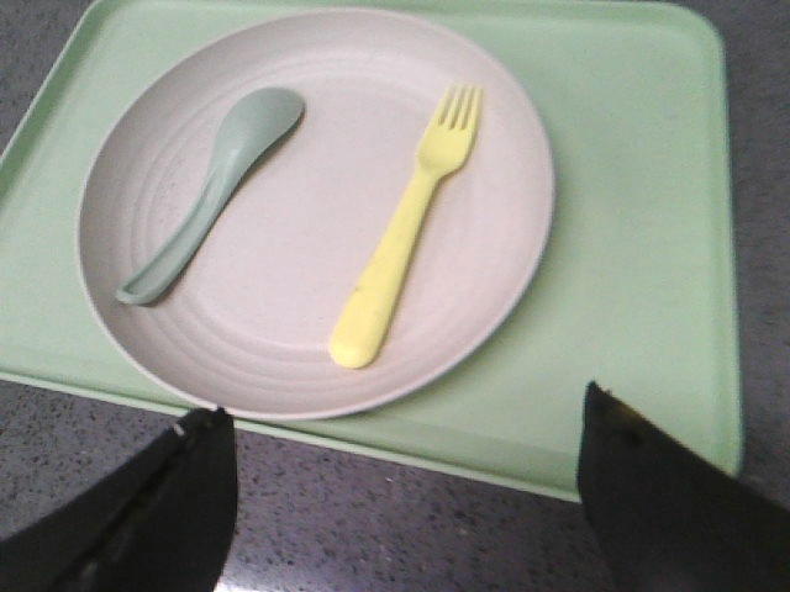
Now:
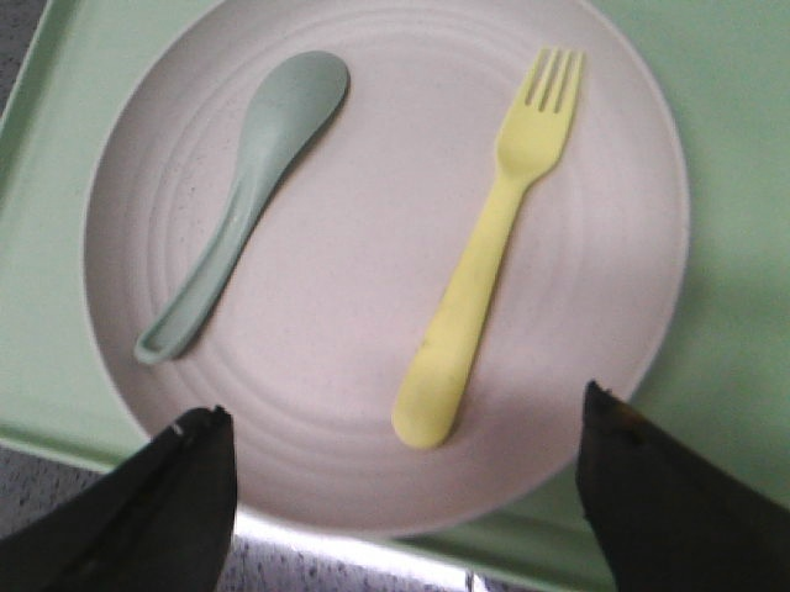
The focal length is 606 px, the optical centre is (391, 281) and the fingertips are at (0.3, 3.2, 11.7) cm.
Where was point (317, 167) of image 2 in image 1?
[276, 168]
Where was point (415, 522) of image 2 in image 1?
[339, 407]
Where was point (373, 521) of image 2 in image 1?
[304, 410]
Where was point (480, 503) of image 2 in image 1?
[392, 391]
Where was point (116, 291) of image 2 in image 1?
[104, 250]
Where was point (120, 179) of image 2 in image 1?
[114, 170]
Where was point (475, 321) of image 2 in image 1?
[397, 271]
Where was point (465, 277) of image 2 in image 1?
[389, 241]
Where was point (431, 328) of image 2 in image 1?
[362, 277]
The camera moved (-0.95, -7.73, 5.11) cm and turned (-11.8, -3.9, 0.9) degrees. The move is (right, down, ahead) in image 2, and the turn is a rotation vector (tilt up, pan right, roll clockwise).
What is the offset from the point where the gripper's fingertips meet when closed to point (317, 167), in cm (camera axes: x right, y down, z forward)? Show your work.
In image 1: (276, 168)
Lens distortion: small
Corrected for the turn = (276, 168) rotated by (11.8, 3.9, -0.9) degrees = (310, 35)
Shift in y = 35 − 167 = -132 px
Pixels from centre = 35 − 281 = -246 px
Depth = (focal length × move down − pixels from centre × move ahead) / shift = (606 × (-7.73) − (-246) × 5.11) / (-132) = (-4684.38 − (-1257.06)) / (-132) = -3427.32 / (-132) = 26.0 cm
Right of the camera = (x − centre x) × depth / focal length = (317 − 391) × 26.0 / 606 = -3.2 cm
Down from the camera = (y − centre y) × depth / focal length = (167 − 281) × 26.0 / 606 = -4.9 cm
From the fingertips = (right, down, depth) − fingertips = (-3.2, -4.9, 26.0) − (0.3, 3.2, 11.7) = (-3.5, -8.1, 14.3) cm
Between the fingers? no
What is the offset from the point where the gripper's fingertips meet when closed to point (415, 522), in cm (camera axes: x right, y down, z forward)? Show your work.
In image 1: (339, 407)
Lens distortion: small
Corrected for the turn = (339, 407) rotated by (11.8, 3.9, -0.9) degrees = (382, 281)
Shift in y = 281 − 522 = -241 px
Pixels from centre = 281 − 281 = 0 px
Depth = (focal length × move down − pixels from centre × move ahead) / shift = (606 × (-7.73) − 0 × 5.11) / (-241) = (-4684.38 − 0) / (-241) = -4684.38 / (-241) = 19.4 cm
Right of the camera = (x − centre x) × depth / focal length = (415 − 391) × 19.4 / 606 = 0.8 cm
Down from the camera = (y − centre y) × depth / focal length = (522 − 281) × 19.4 / 606 = 7.7 cm
From the fingertips = (right, down, depth) − fingertips = (0.8, 7.7, 19.4) − (0.3, 3.2, 11.7) = (0.5, 4.5, 7.7) cm
Between the fingers? no
